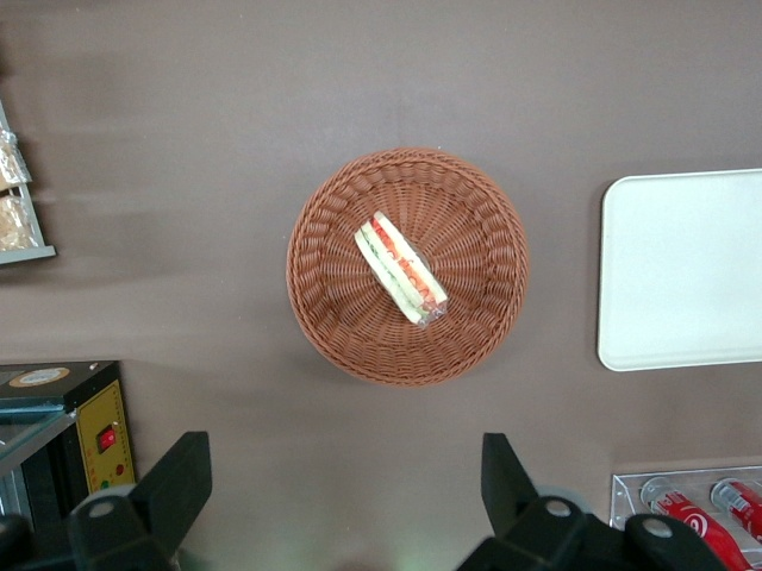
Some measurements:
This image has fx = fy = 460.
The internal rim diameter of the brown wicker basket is 27.2 centimetres.
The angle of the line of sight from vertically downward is 11°.
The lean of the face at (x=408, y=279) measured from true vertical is 48°.
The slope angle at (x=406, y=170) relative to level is 65°.
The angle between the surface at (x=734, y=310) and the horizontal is 0°.
